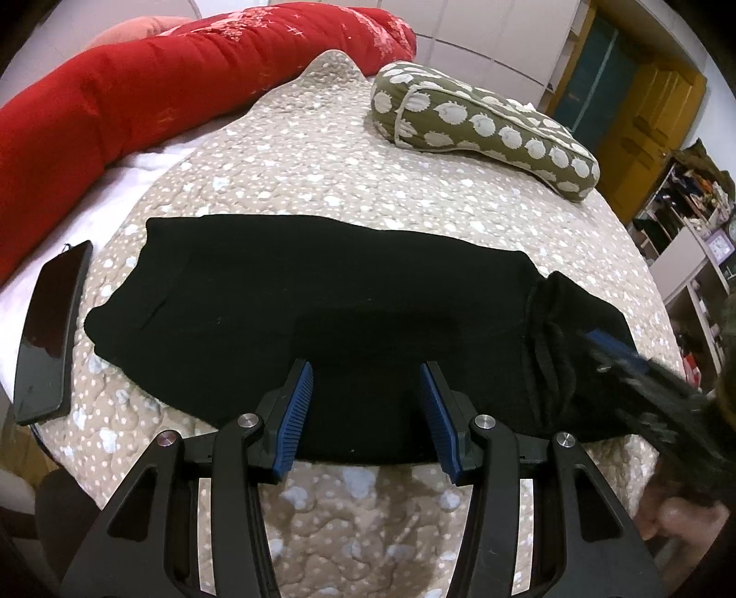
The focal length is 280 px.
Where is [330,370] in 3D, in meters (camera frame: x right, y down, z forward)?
(-0.016, 0.034, 0.136)

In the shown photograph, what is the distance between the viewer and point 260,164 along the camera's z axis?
25.6cm

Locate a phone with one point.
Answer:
[50,331]

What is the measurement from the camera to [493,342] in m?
0.16

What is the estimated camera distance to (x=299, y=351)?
0.14m

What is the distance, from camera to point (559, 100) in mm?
1748

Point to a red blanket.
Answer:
(161,77)

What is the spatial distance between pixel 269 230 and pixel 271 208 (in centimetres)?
6.6

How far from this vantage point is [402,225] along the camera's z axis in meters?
0.23

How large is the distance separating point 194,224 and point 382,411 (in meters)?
0.17

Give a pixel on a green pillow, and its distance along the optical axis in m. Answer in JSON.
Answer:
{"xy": [483, 123], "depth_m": 0.300}

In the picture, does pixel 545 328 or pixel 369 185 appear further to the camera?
pixel 369 185

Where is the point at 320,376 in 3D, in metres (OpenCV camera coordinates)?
(-0.021, 0.037, 0.134)

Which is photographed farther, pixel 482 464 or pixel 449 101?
pixel 449 101

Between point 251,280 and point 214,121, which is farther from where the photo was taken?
point 214,121

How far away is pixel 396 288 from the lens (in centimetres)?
16.1

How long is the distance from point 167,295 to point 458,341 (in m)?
0.17

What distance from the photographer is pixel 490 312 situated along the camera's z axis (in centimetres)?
17.0

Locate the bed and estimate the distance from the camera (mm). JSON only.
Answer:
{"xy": [368, 183], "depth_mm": 267}

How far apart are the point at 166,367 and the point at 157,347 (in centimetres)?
1.3

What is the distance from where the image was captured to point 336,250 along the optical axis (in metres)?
0.17
